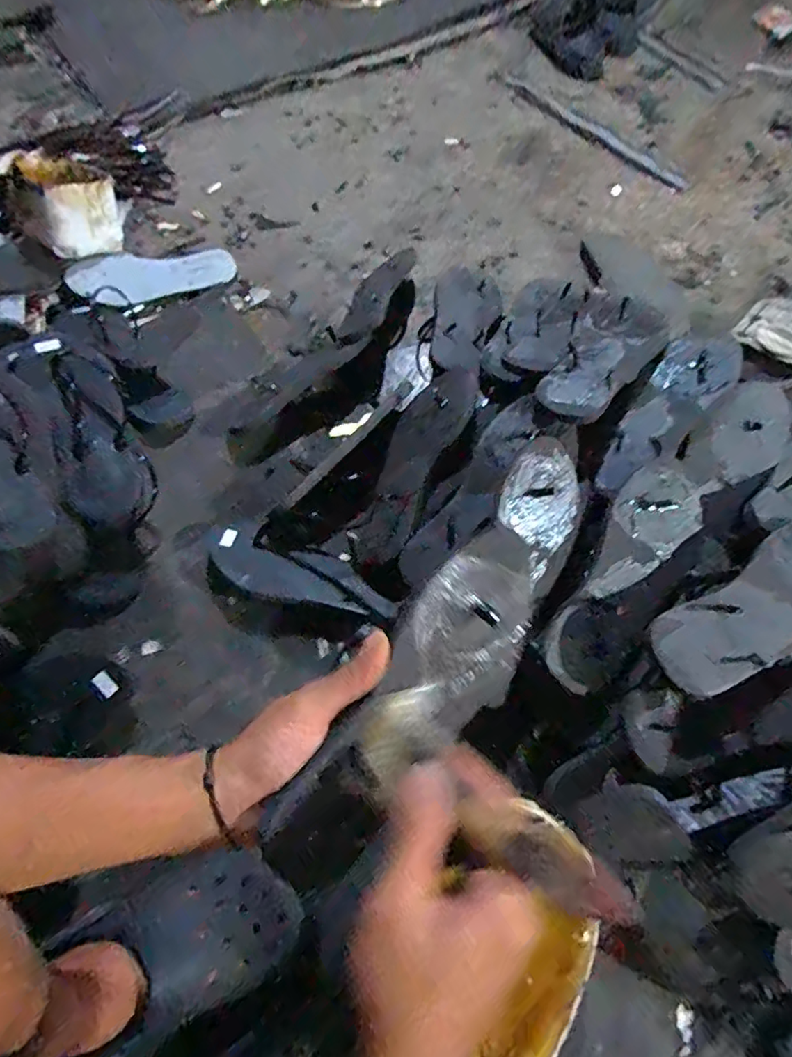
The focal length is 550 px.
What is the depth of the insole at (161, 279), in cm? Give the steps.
Opposite edges: (67, 289), (236, 266)
Actual size ≈ 26.0 cm
Apparent size = √((236 - 67)² + (289 - 266)²) = 171 px
Depth = focal length × actual size / apparent size = 550 × 26.0 / 171 = 83.6 cm
